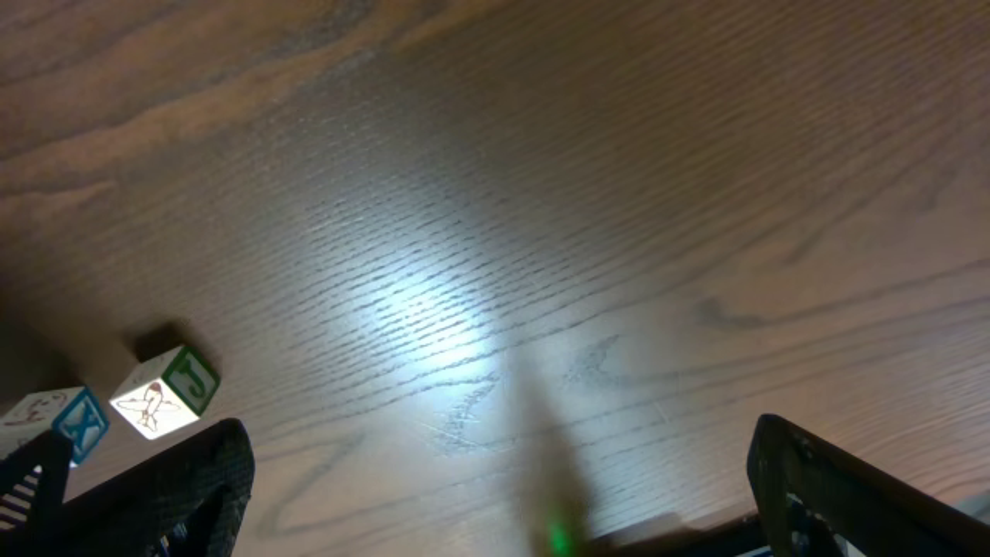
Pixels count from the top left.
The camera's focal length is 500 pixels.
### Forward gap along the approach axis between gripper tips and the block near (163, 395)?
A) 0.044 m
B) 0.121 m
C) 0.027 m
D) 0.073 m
B

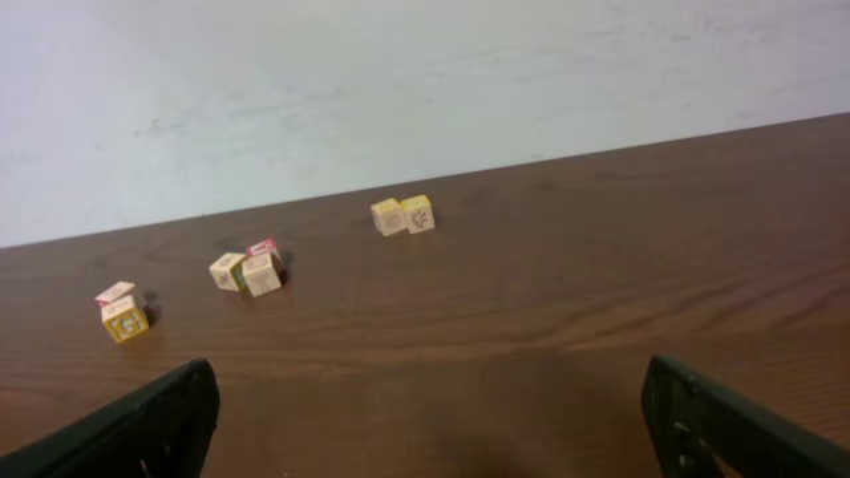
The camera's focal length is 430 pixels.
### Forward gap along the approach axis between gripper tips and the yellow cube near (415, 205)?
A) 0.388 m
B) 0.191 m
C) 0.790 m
A

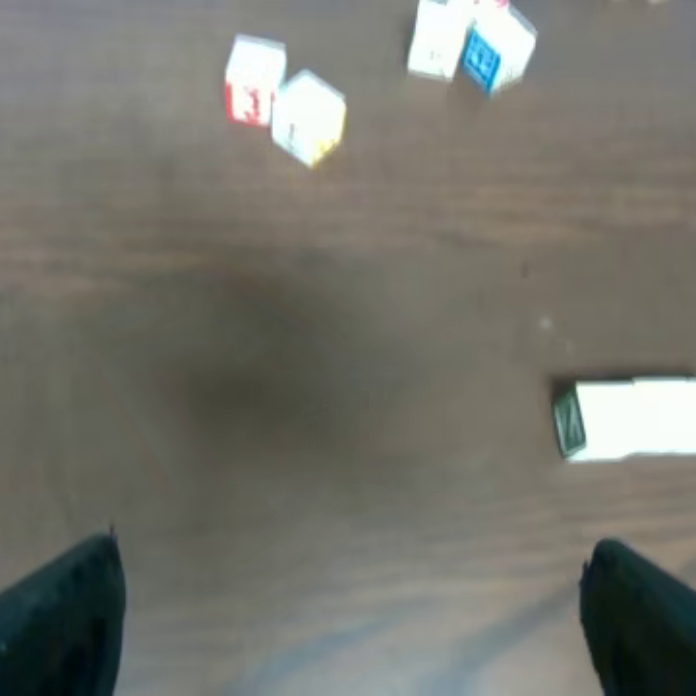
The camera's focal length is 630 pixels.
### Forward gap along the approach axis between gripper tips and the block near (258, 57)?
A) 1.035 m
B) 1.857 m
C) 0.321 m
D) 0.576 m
C

